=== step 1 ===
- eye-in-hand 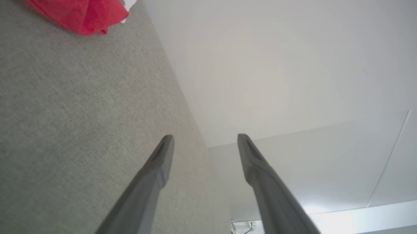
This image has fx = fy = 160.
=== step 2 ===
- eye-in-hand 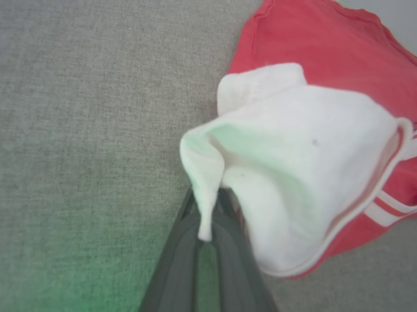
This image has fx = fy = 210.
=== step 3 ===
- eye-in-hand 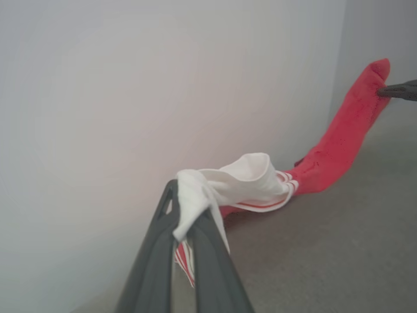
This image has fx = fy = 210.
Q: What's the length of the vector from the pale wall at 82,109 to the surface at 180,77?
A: 14.2 centimeters
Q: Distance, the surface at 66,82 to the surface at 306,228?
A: 34.7 centimeters
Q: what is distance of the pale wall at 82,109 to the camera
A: 25.9 centimeters
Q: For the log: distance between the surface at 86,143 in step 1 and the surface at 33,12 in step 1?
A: 12.0 centimeters
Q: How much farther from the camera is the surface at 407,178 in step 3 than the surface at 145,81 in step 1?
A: 5.1 centimeters
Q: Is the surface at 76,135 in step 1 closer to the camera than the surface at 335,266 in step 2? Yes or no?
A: no
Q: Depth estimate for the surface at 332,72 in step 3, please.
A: 46.8 centimeters
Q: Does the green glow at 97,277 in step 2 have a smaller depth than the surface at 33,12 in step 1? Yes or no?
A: yes
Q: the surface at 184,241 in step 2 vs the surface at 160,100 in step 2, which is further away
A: the surface at 160,100 in step 2
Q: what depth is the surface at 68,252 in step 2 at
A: 8.2 centimeters
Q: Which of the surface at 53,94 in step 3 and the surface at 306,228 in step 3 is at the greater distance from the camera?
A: the surface at 306,228 in step 3
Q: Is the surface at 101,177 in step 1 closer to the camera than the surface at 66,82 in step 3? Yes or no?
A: yes
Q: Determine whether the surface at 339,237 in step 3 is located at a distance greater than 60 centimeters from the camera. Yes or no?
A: no
